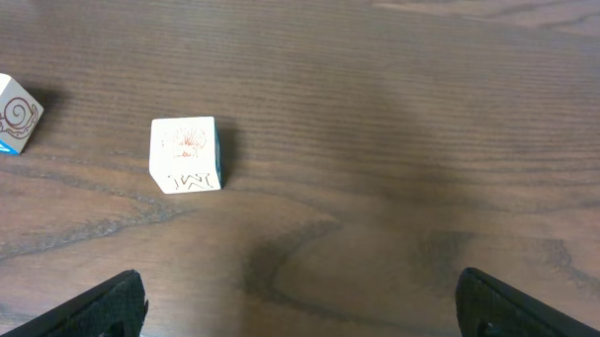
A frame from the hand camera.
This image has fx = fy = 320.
In the approach direction, what's the distance between the fingertips and the block located at (12, 110)? Answer: Around 0.086 meters forward.
Should you shift left or right to be lined up with the block located at (12, 110)? Answer: Left.
